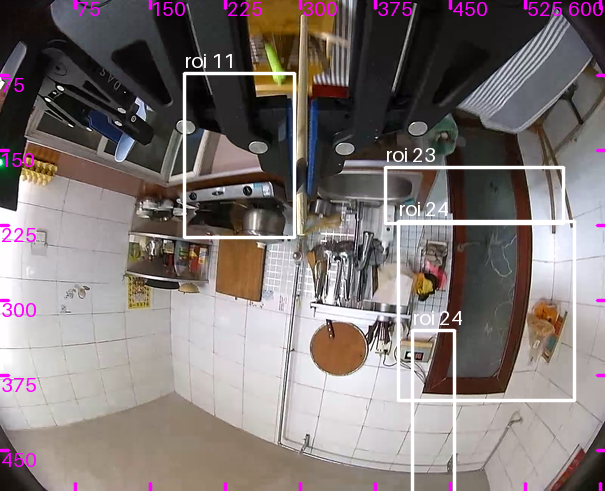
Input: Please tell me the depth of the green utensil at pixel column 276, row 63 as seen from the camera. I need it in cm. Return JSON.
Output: {"result_cm": 23.7}
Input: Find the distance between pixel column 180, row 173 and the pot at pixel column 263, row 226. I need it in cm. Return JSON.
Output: {"result_cm": 65.9}
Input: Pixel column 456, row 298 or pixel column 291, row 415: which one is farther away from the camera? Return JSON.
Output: {"result": "pixel column 291, row 415"}
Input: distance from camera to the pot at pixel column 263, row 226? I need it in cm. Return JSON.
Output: {"result_cm": 119.5}
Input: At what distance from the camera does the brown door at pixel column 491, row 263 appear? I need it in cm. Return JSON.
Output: {"result_cm": 108.0}
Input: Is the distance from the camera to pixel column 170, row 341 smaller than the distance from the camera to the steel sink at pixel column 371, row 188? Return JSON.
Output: {"result": false}
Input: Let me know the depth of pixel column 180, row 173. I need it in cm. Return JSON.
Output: {"result_cm": 124.9}
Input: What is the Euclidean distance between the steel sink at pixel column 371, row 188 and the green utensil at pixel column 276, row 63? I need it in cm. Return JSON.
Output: {"result_cm": 91.2}
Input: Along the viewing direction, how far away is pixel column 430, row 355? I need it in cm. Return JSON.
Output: {"result_cm": 113.4}
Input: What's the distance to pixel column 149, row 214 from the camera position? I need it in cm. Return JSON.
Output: {"result_cm": 158.3}
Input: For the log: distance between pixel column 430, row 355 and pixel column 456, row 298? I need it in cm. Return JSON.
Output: {"result_cm": 37.4}
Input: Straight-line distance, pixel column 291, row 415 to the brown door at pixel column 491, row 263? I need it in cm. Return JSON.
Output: {"result_cm": 173.5}
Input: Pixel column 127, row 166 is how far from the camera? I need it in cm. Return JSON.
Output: {"result_cm": 99.7}
